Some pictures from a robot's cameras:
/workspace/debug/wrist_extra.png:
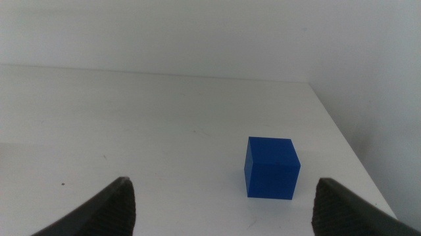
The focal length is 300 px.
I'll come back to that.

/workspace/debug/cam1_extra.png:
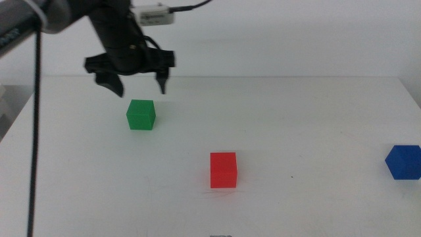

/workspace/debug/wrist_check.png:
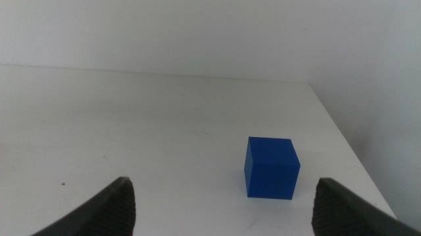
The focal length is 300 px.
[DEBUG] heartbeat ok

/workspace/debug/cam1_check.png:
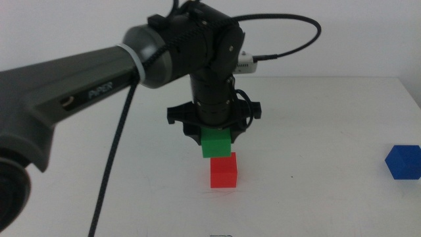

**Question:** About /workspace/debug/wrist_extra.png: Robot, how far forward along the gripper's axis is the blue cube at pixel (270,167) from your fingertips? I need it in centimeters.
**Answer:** 17.8cm

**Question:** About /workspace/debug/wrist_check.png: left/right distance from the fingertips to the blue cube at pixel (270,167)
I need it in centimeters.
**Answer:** 5.6cm to the right

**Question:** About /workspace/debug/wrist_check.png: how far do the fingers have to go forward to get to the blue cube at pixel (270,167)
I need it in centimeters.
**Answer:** 17.8cm

